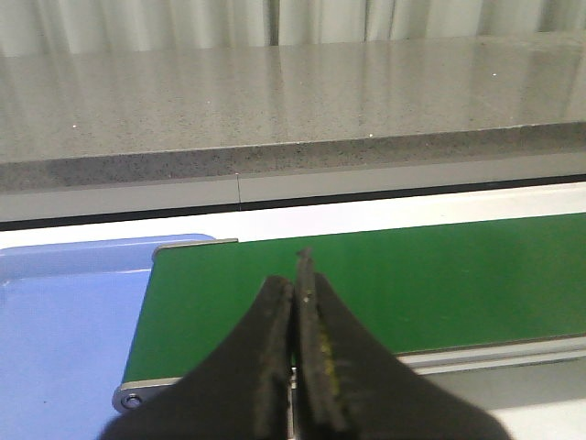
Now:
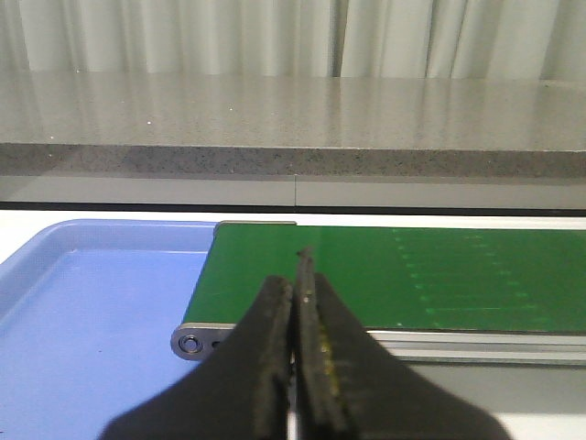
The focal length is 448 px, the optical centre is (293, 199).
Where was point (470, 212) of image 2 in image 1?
[412, 193]
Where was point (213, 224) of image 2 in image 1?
[152, 242]
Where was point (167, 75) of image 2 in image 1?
[92, 56]
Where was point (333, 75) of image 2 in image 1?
[271, 43]
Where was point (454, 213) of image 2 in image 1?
[397, 195]
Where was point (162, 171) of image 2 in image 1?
[94, 183]
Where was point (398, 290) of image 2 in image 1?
hidden
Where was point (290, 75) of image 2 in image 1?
[226, 47]
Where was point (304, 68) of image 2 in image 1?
[240, 38]
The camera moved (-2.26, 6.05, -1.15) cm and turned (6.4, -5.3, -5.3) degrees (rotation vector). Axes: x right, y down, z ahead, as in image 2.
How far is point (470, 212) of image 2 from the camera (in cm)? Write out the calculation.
In image 1: (412, 193)
Lens distortion: small
With the camera's turn undone = (412, 193) rotated by (-6.4, 5.3, 5.3) degrees = (456, 257)
Parallax in y = 257 − 212 = 45 px
Pixels from centre = 257 − 199 = 58 px
Depth = (focal length × move down − pixels from centre × move ahead) / parallax = (448 × 6.05 − 58 × (-1.15)) / 45 = (2710.4 − (-66.7)) / 45 = 2777.1 / 45 = 61.7 cm
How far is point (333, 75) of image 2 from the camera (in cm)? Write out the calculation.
In image 1: (271, 43)
Lens distortion: small
With the camera's turn undone = (271, 43) rotated by (-6.4, 5.3, 5.3) degrees = (324, 98)
Parallax in y = 98 − 75 = 23 px
Pixels from centre = 98 − 199 = -101 px
Depth = (focal length × move down − pixels from centre × move ahead) / parallax = (448 × 6.05 − (-101) × (-1.15)) / 23 = (2710.4 − 116.15) / 23 = 2594.25 / 23 = 112.8 cm
